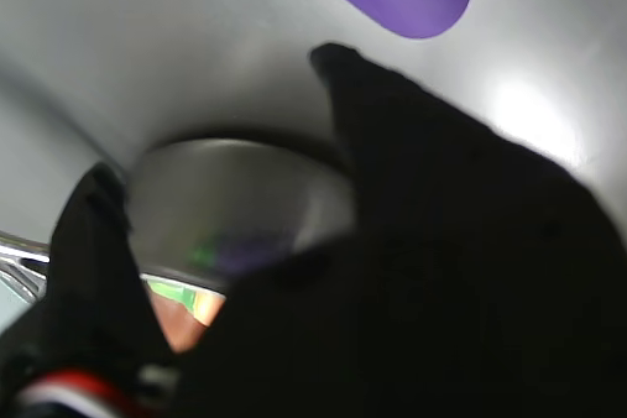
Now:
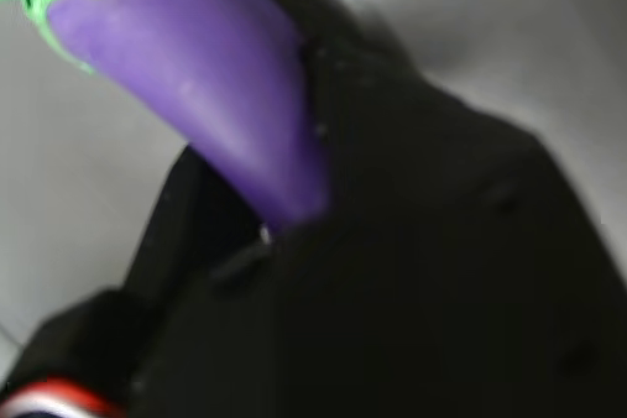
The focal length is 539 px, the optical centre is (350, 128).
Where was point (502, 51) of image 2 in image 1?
out of view
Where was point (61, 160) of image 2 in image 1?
out of view
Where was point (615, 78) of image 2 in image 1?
out of view
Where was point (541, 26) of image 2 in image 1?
out of view
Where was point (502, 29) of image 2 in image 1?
out of view
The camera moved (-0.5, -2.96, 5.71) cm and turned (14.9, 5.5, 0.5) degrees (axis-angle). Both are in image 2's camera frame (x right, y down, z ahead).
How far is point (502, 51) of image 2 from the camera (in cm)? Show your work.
In image 1: out of view, so can't triangulate
Depth ≈ 12.7 cm
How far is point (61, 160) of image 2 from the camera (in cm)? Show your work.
In image 1: out of view, so can't triangulate
Depth ≈ 15.3 cm
